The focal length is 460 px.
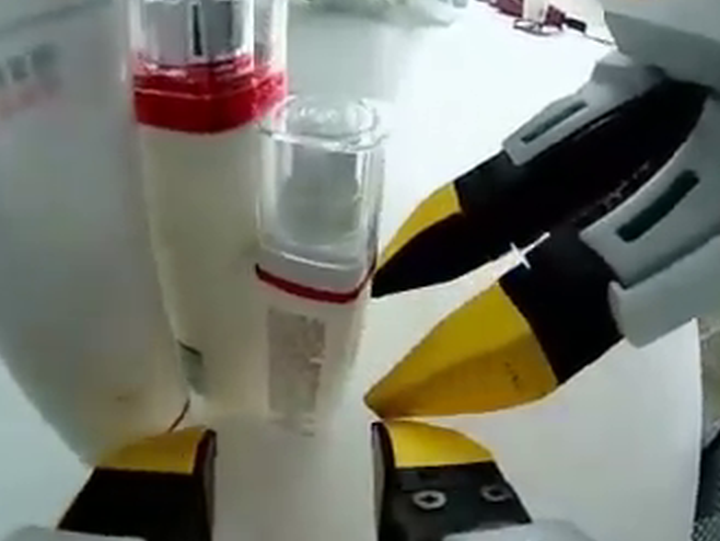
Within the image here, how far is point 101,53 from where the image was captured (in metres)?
0.064

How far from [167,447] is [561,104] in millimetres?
157

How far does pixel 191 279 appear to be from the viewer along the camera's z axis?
118mm

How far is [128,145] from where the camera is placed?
7.9 cm

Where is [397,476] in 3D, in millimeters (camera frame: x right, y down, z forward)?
(8, 41, 86)

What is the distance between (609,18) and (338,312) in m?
0.126

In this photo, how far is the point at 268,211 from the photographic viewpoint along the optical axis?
108 millimetres

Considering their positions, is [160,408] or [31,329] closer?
[31,329]

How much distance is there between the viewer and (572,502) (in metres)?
0.154

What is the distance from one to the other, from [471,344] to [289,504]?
0.091 m

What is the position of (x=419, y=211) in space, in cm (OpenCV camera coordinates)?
(2.1, -2.0, 15.8)

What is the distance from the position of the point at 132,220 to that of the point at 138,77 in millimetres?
32

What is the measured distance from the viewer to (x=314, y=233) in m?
0.108

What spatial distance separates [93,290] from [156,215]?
0.028 meters

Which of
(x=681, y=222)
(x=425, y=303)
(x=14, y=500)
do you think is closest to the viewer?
(x=681, y=222)

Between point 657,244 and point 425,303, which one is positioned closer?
point 657,244

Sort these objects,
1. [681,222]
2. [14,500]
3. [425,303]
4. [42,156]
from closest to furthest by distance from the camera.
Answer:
[42,156] → [681,222] → [14,500] → [425,303]

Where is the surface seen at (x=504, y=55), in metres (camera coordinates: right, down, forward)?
(0.245, -0.337, 0.667)

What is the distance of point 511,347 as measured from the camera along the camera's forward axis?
0.099m

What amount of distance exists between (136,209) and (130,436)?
2.62 inches

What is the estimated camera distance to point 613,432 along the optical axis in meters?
0.179

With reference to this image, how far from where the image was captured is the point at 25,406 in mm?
147

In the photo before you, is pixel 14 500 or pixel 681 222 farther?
pixel 14 500
